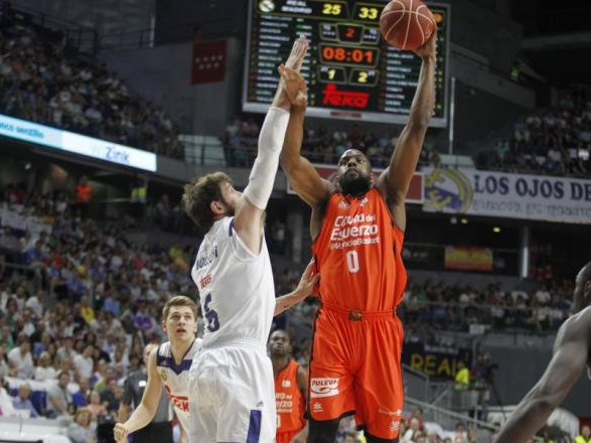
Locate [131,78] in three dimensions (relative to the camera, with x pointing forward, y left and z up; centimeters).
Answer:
(3129, 554, 484)

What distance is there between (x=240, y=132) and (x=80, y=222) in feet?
21.6

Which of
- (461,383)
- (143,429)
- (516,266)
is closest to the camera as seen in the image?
(143,429)

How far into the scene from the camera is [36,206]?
2238cm

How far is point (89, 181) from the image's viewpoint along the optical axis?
28.5 m

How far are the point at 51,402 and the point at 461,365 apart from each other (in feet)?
42.6

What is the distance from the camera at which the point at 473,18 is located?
34094 millimetres

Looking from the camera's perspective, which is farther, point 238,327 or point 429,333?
point 429,333

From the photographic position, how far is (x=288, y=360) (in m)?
8.84

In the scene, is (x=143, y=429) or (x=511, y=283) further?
(x=511, y=283)

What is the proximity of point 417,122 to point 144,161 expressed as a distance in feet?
65.2

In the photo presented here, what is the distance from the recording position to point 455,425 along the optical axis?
20.2 m

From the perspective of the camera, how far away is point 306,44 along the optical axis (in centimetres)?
498

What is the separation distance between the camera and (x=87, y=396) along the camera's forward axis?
14.0 meters

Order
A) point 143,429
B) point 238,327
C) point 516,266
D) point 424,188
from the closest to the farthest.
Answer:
1. point 238,327
2. point 143,429
3. point 424,188
4. point 516,266

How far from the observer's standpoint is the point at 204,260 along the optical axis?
505 cm

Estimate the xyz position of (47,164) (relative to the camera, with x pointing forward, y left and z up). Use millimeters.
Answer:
(27360, 7299, 1677)

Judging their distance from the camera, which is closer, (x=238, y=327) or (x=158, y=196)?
(x=238, y=327)

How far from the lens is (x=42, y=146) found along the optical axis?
22938mm

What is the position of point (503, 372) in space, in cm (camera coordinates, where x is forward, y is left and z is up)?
(2532, -573, -414)

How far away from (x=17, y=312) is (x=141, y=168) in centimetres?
930

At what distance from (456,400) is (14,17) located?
16.9 m

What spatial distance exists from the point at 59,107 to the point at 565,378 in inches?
848
